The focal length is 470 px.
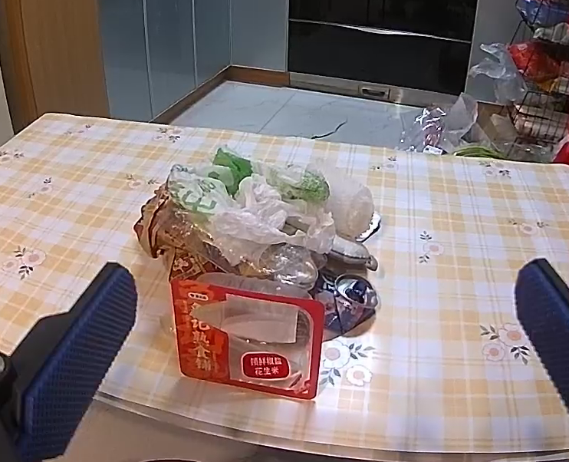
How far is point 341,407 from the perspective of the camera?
17.62 inches

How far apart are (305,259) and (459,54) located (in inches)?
74.00

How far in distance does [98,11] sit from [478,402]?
1.373m

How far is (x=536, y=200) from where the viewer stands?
2.347ft

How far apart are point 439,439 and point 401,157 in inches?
21.56

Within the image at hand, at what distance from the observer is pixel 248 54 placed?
2.345 metres

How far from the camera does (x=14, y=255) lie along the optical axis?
60.5 centimetres

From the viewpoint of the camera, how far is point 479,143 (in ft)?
5.056

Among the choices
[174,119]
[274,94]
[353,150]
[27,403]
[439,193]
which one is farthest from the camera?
[274,94]

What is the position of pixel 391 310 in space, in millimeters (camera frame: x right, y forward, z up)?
(125, 550, -97)

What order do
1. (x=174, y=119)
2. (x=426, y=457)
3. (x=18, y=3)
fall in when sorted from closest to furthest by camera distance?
(x=426, y=457)
(x=18, y=3)
(x=174, y=119)

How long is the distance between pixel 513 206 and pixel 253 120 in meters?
1.530

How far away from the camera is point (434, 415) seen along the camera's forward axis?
0.433 meters

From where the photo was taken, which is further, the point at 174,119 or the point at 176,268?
the point at 174,119

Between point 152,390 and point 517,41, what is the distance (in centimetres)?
180.2

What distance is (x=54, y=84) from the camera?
116.7cm

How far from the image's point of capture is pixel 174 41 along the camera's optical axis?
1.824m

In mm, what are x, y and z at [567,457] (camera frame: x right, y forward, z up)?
(269, 373, -245)

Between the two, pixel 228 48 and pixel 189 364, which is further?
pixel 228 48

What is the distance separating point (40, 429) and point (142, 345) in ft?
1.490

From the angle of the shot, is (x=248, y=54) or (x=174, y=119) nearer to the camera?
(x=174, y=119)

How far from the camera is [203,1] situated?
1.953 metres

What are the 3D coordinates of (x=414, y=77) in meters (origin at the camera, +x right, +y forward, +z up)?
(0.631, 2.145, 0.737)
